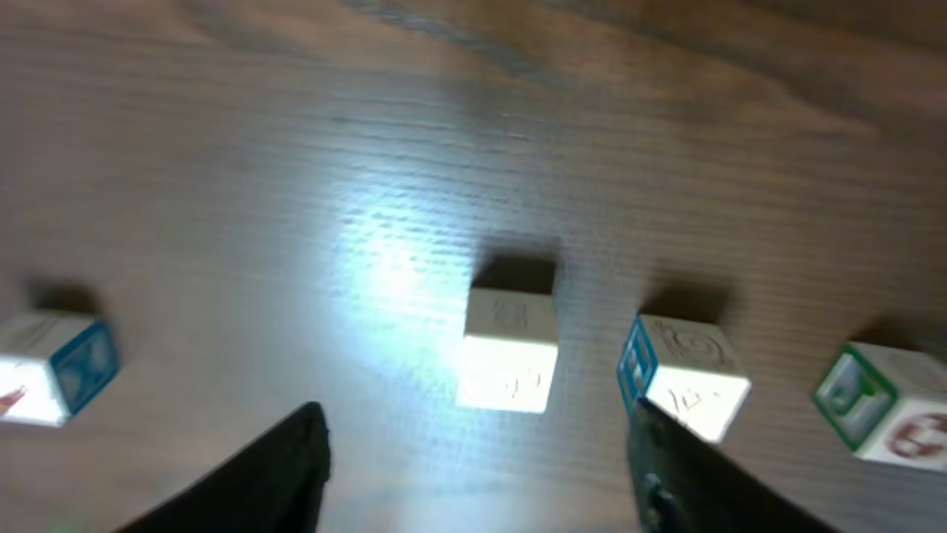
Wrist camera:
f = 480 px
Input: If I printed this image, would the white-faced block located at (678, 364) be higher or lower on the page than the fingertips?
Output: higher
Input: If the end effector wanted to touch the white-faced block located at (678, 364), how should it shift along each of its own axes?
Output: 0.07 m right; 0.02 m down; 0.05 m forward
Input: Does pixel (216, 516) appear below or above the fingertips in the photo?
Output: below
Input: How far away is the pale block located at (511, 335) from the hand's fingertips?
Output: 0.06 m
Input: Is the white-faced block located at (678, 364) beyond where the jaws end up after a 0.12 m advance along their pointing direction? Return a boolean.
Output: false
